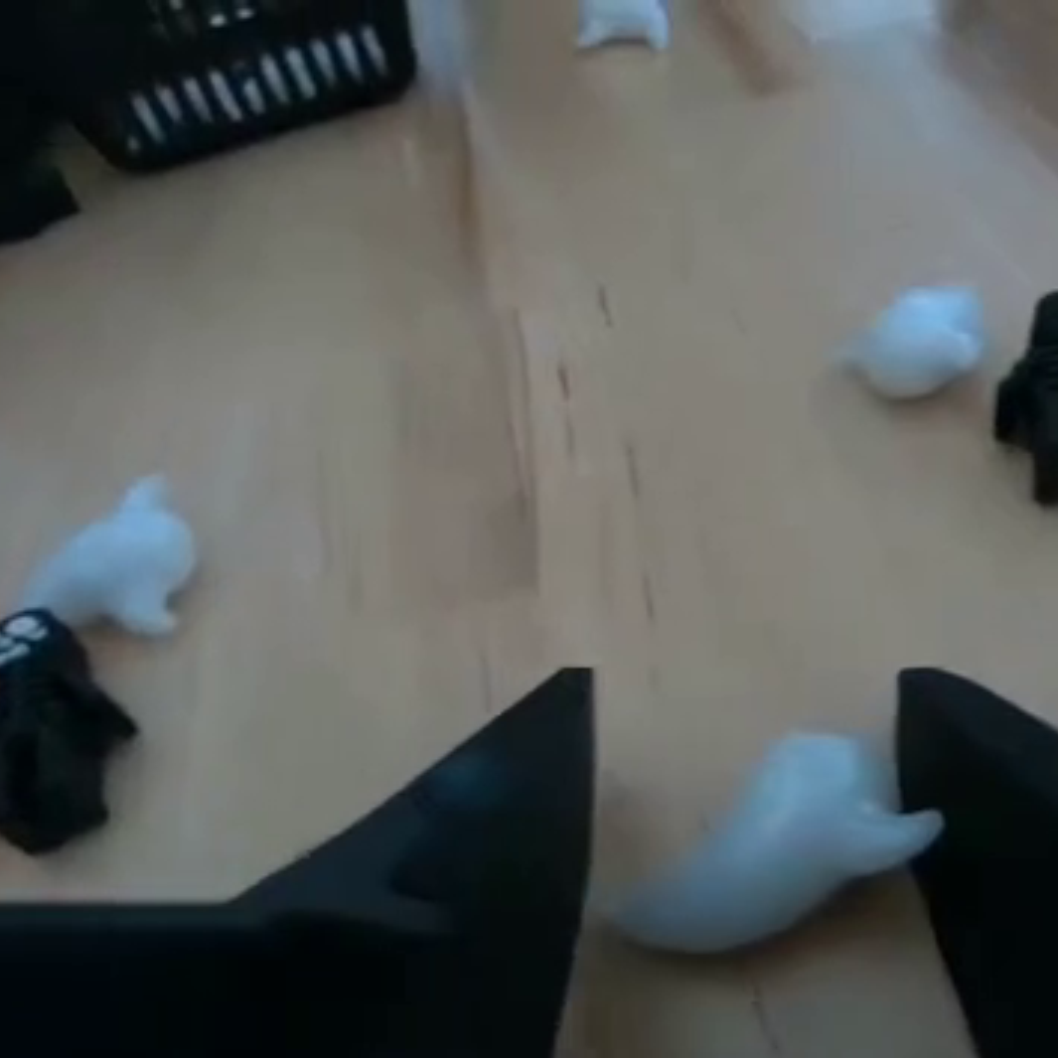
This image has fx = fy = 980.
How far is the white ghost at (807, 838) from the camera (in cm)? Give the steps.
Physical span ≈ 2.8 cm
Edge pixels: (693, 952), (885, 761)
Span in pixels = √((885 − 693)² + (952 − 761)²) = 271 px
Depth = focal length × physical span / span in pixels = 980 × 2.8 / 271 = 10.1 cm
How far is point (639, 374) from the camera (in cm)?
16.4
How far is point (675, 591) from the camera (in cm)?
13.1
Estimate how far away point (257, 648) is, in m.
0.136
